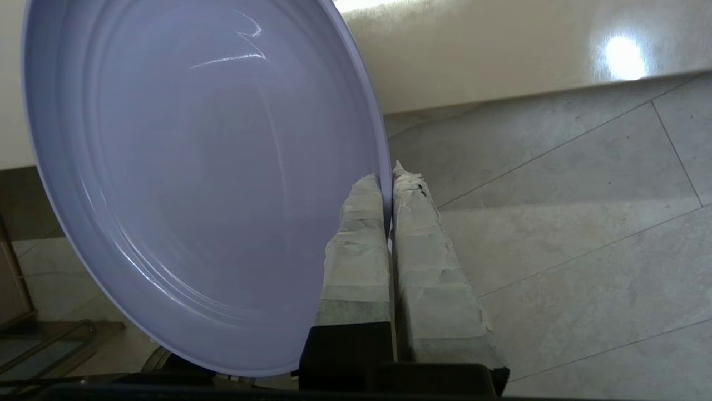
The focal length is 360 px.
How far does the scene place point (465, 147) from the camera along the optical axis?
1043 millimetres

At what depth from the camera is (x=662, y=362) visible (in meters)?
1.083

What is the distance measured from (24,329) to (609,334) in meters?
2.346

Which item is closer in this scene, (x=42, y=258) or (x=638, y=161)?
(x=638, y=161)

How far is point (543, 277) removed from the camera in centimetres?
109.2

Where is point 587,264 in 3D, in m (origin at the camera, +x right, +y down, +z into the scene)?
(0.679, 0.185, 1.049)

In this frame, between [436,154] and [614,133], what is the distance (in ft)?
1.537

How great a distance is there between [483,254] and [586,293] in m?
0.323

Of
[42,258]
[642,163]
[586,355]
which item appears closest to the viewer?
[642,163]

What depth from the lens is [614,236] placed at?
101.2 cm

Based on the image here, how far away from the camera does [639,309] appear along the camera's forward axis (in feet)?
3.431

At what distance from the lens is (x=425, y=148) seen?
42.08 inches

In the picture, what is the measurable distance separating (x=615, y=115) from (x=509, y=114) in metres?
0.265

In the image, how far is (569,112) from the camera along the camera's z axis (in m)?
0.960

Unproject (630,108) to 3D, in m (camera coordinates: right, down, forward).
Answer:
(0.713, -0.244, 0.925)

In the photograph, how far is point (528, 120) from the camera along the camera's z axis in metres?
0.987

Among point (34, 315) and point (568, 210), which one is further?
point (34, 315)
